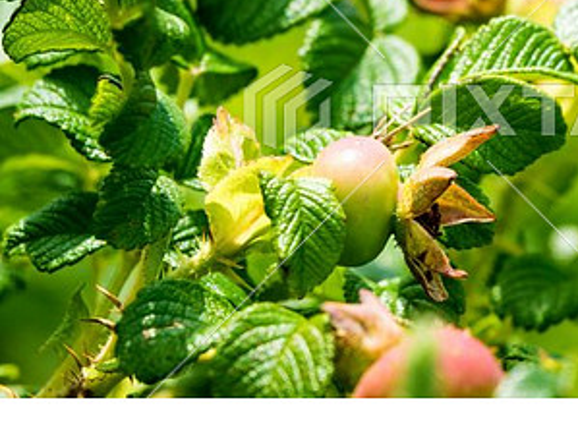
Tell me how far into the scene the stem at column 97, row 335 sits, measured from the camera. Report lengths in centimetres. 35.7 cm.
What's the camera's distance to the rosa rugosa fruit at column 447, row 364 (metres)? 0.306 m.
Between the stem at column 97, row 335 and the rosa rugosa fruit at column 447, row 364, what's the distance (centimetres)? 8.5 cm.
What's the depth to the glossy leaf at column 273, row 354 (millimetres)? 313 mm.
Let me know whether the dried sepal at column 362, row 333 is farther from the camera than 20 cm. Yes.
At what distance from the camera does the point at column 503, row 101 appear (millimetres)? 373 mm.
